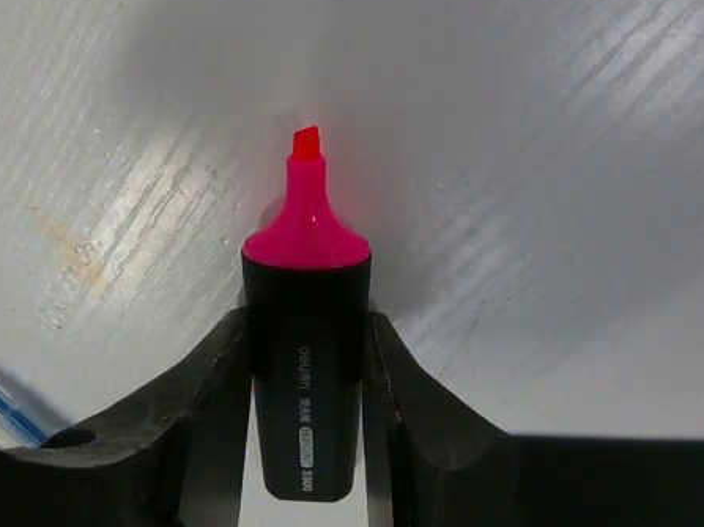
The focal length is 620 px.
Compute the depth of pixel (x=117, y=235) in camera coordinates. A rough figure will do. Roughly 14 cm from the viewpoint.
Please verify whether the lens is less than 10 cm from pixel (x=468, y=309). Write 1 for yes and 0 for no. 0
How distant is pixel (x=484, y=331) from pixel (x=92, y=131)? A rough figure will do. Close to 10 cm.
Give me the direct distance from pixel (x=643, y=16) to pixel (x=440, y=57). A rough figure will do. Roughly 4 cm in a straight line.
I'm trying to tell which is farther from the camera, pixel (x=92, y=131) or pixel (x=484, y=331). Pixel (x=484, y=331) sits farther back.
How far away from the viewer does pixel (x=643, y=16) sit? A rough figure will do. Around 12 cm.
